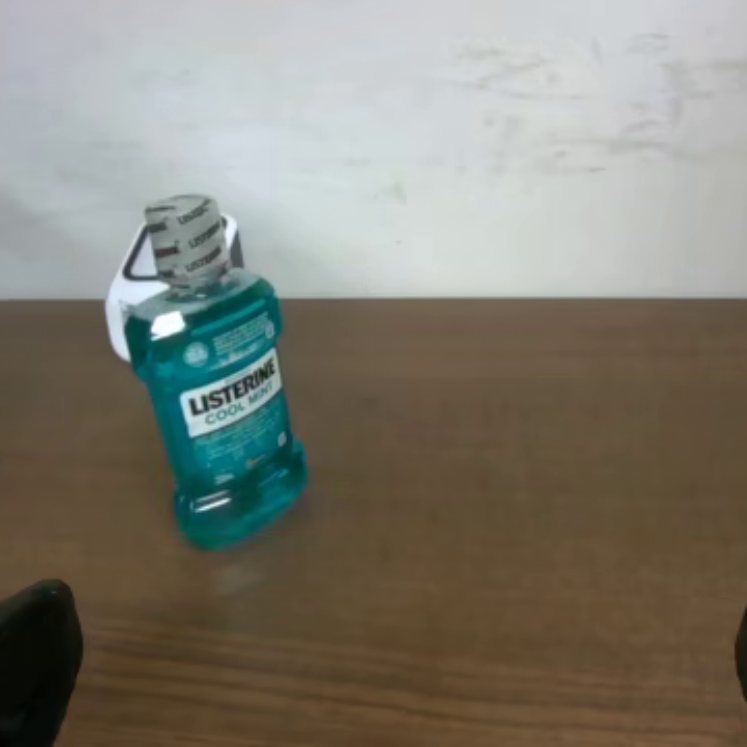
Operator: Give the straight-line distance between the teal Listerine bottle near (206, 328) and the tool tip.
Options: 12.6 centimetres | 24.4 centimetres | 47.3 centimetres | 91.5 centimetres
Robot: 24.4 centimetres
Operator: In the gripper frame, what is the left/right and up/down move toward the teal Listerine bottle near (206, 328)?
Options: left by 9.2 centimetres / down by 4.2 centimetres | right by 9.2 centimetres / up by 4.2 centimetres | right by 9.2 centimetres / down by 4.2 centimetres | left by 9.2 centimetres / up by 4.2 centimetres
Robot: left by 9.2 centimetres / down by 4.2 centimetres
